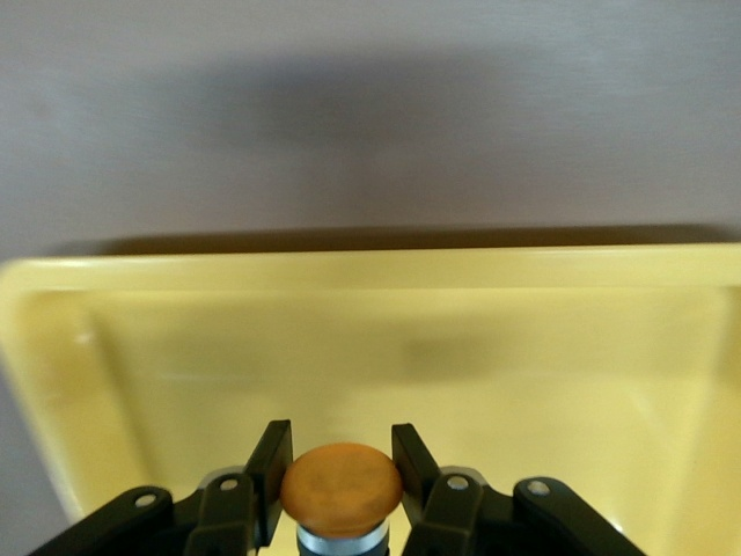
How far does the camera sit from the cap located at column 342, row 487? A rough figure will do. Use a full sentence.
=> From where the picture was taken, the cap located at column 342, row 487 is about 13 cm away.
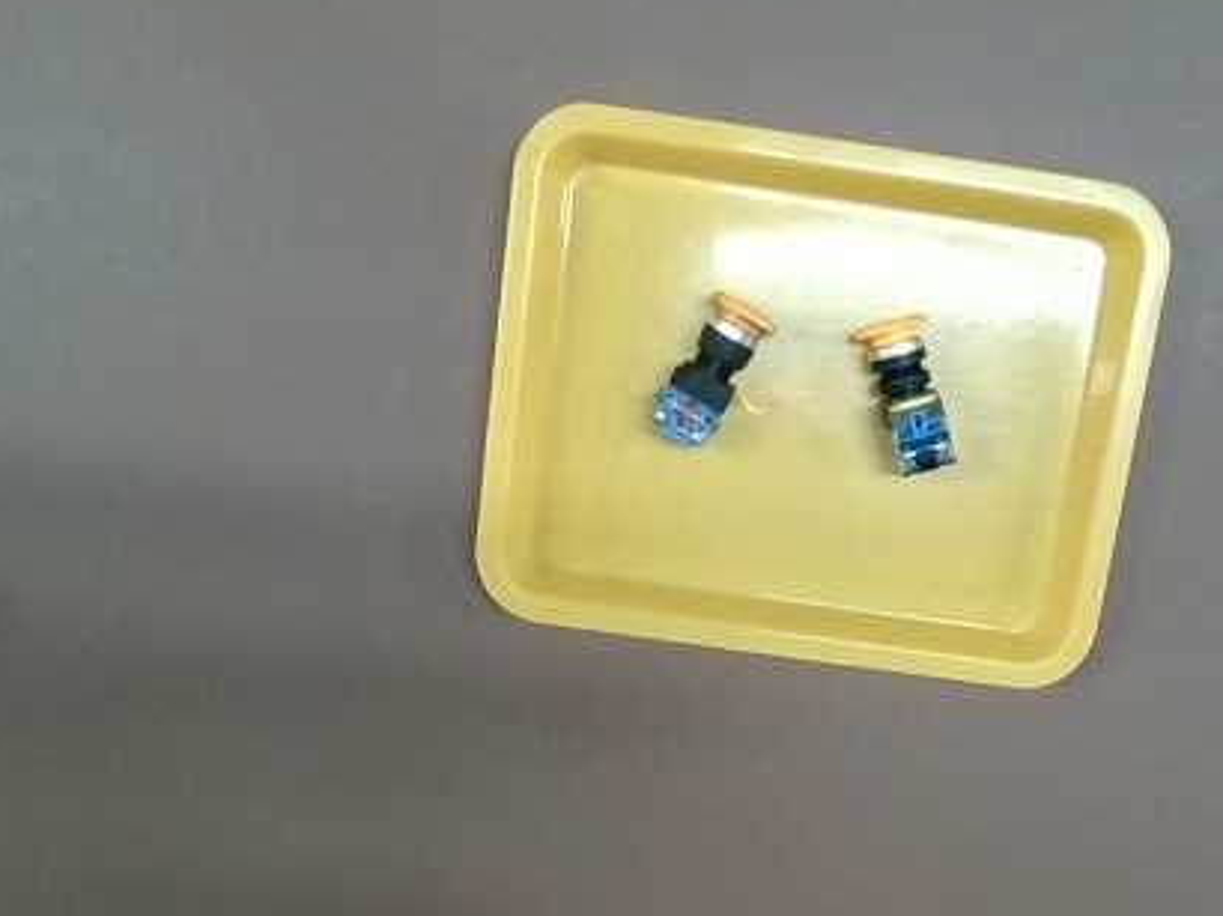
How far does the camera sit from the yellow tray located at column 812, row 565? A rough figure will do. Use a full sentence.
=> From where the picture was taken, the yellow tray located at column 812, row 565 is about 64 cm away.
